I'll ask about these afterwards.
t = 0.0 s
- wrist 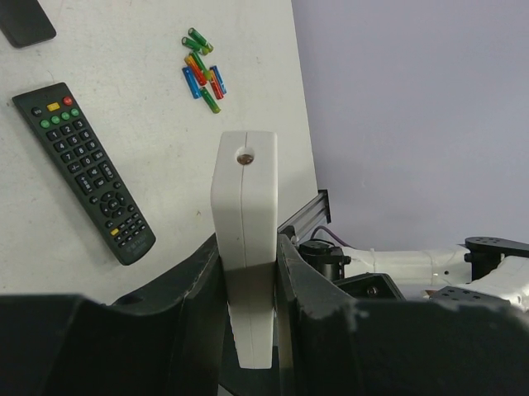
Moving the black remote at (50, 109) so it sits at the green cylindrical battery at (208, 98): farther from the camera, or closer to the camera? farther
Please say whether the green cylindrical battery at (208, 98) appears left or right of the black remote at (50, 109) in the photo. right
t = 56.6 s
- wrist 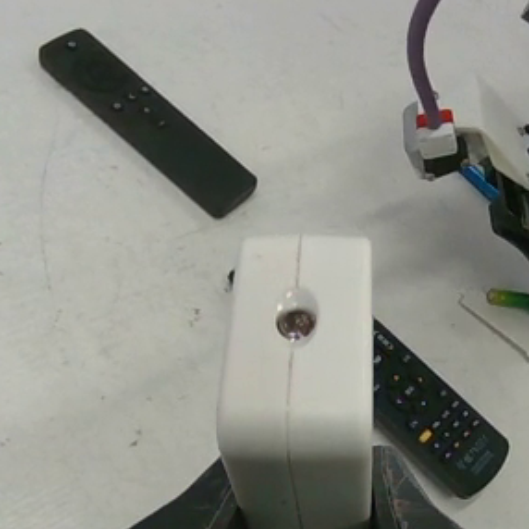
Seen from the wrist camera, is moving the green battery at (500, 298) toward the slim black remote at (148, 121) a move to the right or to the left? left
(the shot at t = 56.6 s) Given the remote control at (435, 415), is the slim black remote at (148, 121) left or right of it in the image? left
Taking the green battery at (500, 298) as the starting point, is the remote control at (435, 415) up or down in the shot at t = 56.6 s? down
